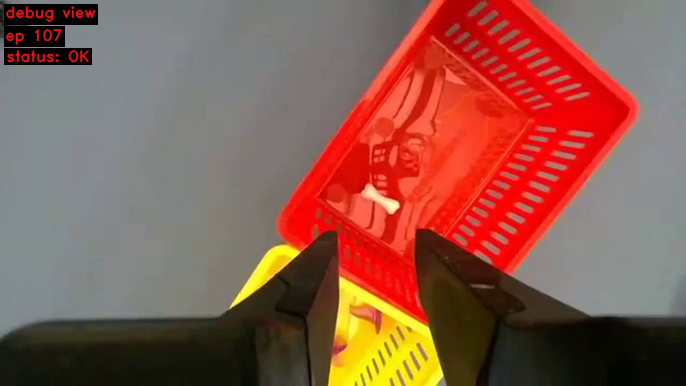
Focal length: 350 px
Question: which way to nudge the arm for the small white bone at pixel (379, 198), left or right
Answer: Right.

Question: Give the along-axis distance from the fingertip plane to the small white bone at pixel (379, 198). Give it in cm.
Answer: Approx. 10.6 centimeters.

